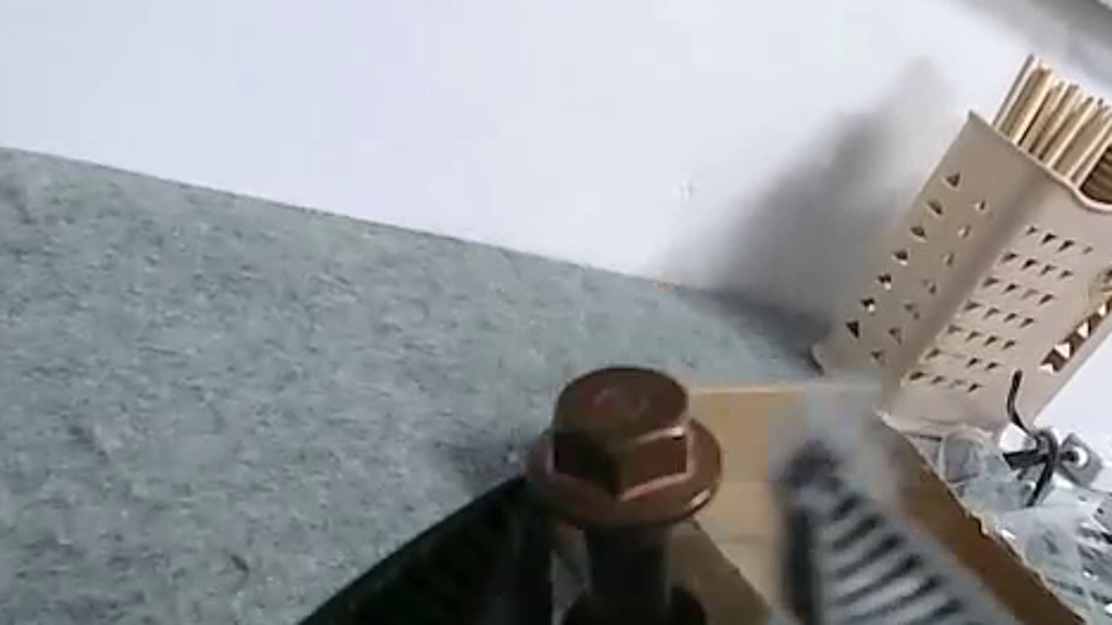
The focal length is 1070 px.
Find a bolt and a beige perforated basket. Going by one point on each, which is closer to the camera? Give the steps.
Bolt: pixel (623, 466), depth ≈ 10.8 cm
Beige perforated basket: pixel (1008, 272), depth ≈ 57.5 cm
Comparison: 10.8 < 57.5
Answer: bolt
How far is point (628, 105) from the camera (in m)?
0.52
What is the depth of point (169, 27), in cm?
39.7
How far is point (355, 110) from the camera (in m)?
0.45
